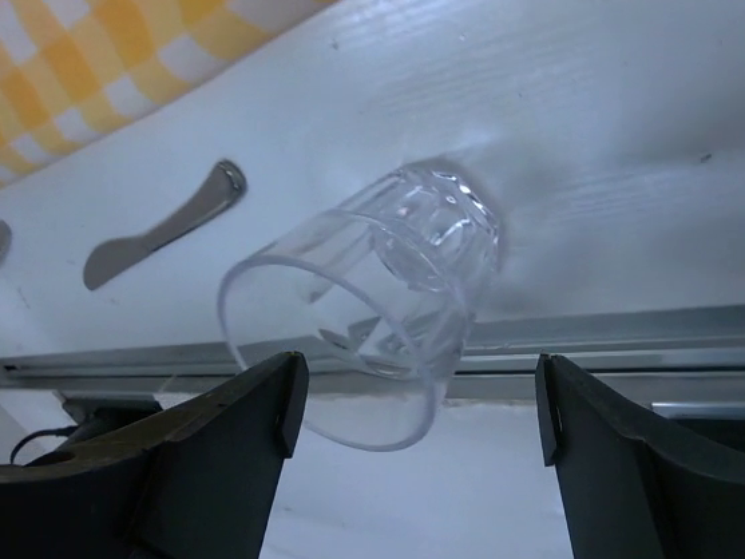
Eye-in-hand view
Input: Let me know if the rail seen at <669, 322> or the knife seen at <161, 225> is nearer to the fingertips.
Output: the rail
